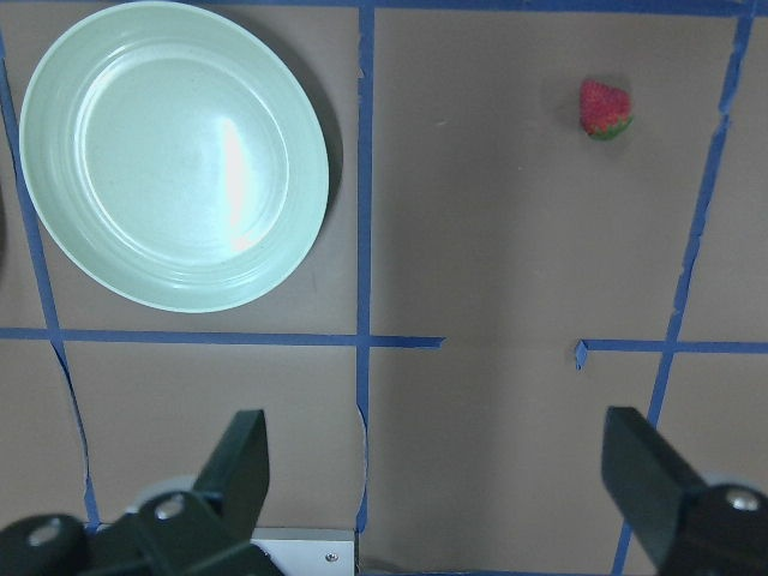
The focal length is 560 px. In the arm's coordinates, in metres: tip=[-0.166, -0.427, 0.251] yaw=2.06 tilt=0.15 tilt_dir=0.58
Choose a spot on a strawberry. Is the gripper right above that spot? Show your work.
Strawberry: at (604, 105)
Spot straight below the gripper: (411, 216)
Offset right in the picture ≈ 0.120 m
Offset up in the picture ≈ 0.073 m
Picture right, in the arm's axes = (cos(yaw), sin(yaw)) = (cos(2.06), sin(2.06)) = (-0.470, 0.883)
Picture up, in the arm's axes = (-sin(yaw), cos(yaw)) = (-0.883, -0.470)
Move = offset right × picture right + offset up × picture up = 0.120 × (-0.470, 0.883) + 0.073 × (-0.883, -0.470) = (-0.121, 0.072) m
New position = tip + move = (-0.166, -0.427) + (-0.121, 0.072) = (-0.287, -0.355) m
Distance to move = √((-0.121)² + 0.072²) = 0.141 m
Lined up (within 0.02 m)? 0.141 ≥ 0.02, so no
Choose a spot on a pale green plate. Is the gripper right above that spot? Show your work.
Pale green plate: at (174, 159)
Spot straight below the gripper: (411, 216)
Offset right in the picture ≈ -0.159 m
Offset up in the picture ≈ 0.045 m
Picture right, in the arm's axes = (cos(yaw), sin(yaw)) = (cos(2.06), sin(2.06)) = (-0.470, 0.883)
Picture up, in the arm's axes = (-sin(yaw), cos(yaw)) = (-0.883, -0.470)
Move = offset right × picture right + offset up × picture up = -0.159 × (-0.470, 0.883) + 0.045 × (-0.883, -0.470) = (0.035, -0.162) m
New position = tip + move = (-0.166, -0.427) + (0.035, -0.162) = (-0.131, -0.589) m
Distance to move = √(0.035² + (-0.162)²) = 0.166 m
Lined up (within 0.02 m)? 0.166 ≥ 0.02, so no
